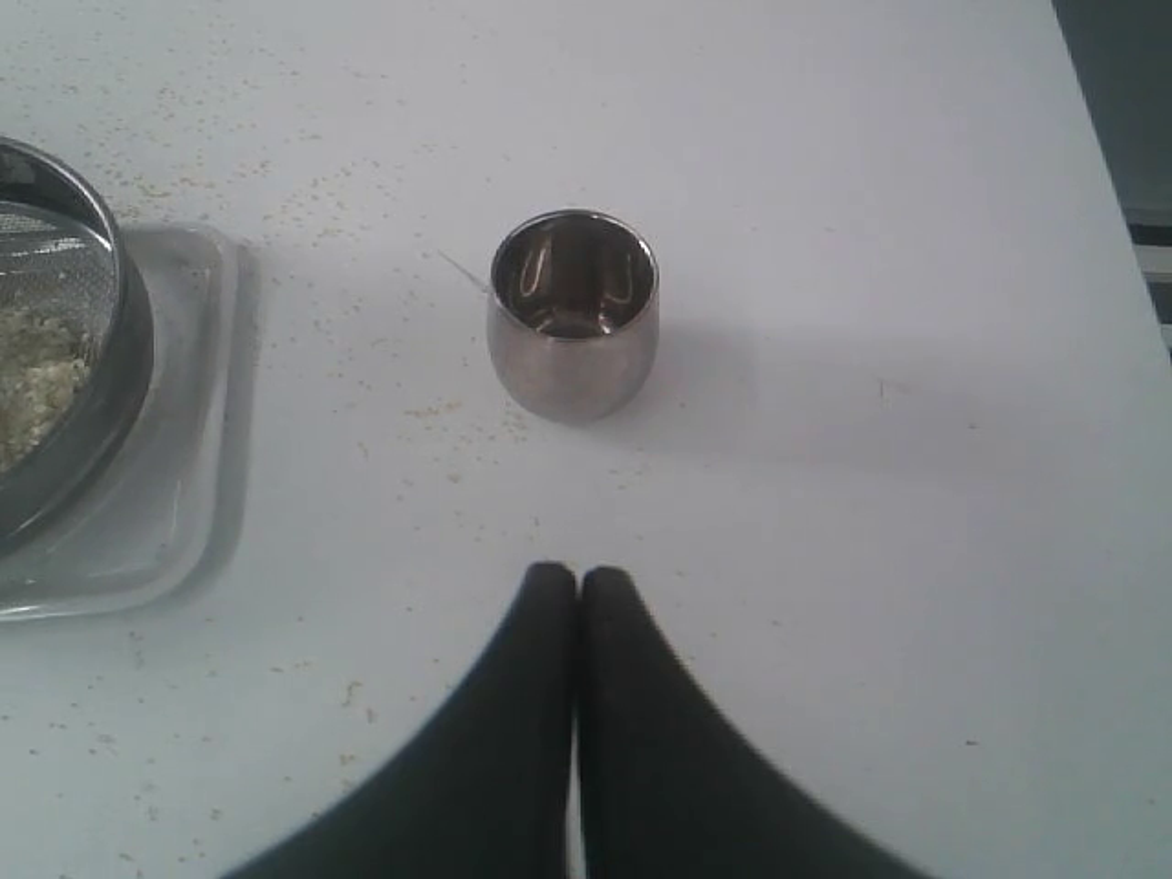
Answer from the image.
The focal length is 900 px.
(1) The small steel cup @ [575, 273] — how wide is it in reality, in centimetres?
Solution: about 6.7 centimetres
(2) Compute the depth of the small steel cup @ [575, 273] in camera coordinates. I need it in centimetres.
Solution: about 40.1 centimetres
